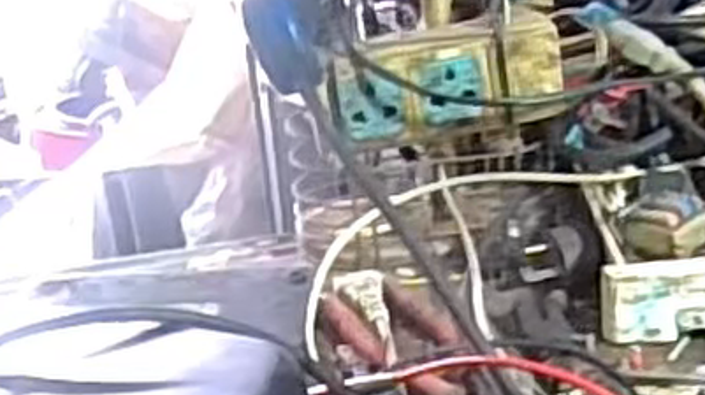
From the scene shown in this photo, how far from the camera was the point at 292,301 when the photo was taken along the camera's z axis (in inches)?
26.43

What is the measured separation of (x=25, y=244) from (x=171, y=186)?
10.71 inches

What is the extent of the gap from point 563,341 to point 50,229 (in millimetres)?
1603

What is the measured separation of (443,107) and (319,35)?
7.6 centimetres

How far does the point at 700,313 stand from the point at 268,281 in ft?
0.788

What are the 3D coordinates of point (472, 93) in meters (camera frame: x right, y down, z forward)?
(0.064, -0.055, 0.651)

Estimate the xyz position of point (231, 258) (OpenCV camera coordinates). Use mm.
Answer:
(-74, 38, 760)

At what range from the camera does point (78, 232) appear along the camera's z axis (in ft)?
6.769

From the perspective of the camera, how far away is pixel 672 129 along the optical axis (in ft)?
2.271

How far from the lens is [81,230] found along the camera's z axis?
2.080 meters

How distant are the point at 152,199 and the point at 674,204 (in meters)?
1.455

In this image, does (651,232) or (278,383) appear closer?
(278,383)

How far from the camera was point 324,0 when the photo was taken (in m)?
0.641

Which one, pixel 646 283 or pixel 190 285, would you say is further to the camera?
pixel 190 285

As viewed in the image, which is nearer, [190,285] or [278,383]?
[278,383]

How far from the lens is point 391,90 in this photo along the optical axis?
643 mm

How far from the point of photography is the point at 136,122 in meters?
2.271

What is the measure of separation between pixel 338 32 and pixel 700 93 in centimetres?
21.1

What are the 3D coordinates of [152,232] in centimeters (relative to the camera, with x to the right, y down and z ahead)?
(-32.1, 5.6, 199.7)

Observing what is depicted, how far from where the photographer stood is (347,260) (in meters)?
0.725

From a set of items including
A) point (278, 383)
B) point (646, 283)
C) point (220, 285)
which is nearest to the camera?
point (278, 383)

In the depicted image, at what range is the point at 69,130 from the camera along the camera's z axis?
97.84 inches

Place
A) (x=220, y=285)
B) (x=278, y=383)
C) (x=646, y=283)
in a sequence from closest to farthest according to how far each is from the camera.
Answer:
(x=278, y=383) < (x=646, y=283) < (x=220, y=285)
